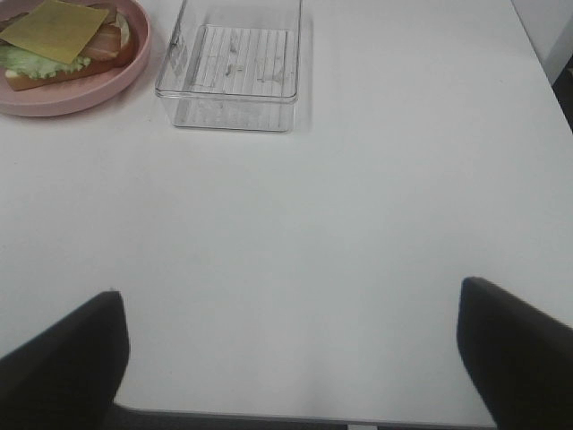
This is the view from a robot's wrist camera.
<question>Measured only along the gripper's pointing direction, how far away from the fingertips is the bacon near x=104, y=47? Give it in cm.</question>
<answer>40.7</answer>
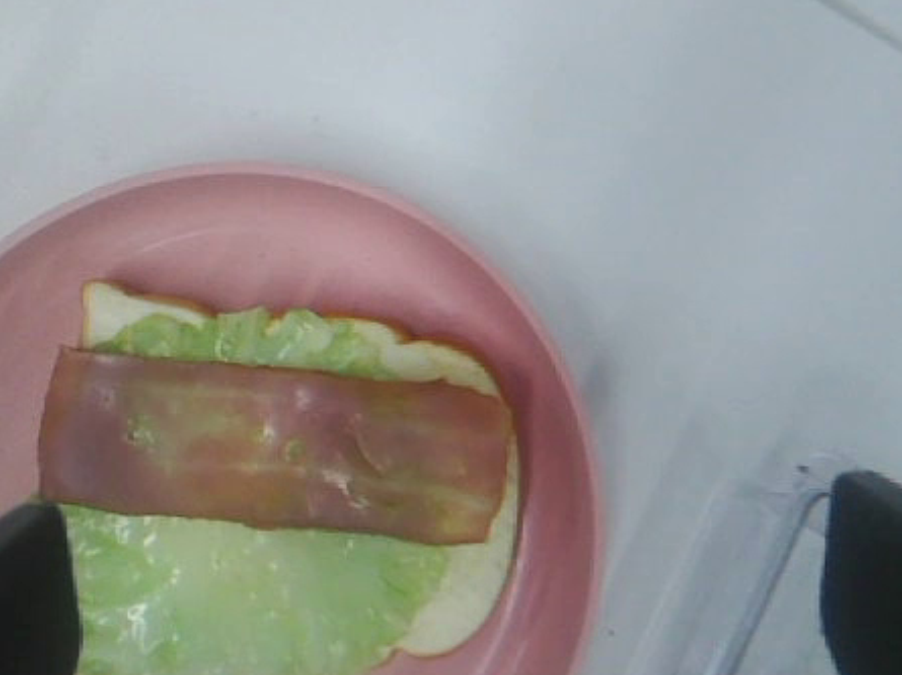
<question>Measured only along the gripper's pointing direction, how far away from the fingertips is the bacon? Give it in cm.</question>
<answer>14.5</answer>
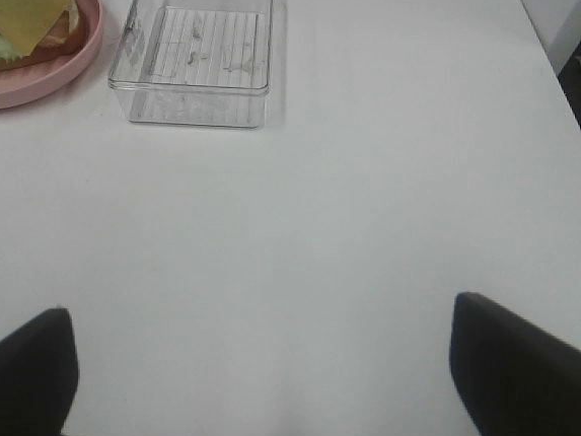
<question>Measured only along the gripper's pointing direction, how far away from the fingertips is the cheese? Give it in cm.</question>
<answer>38.6</answer>
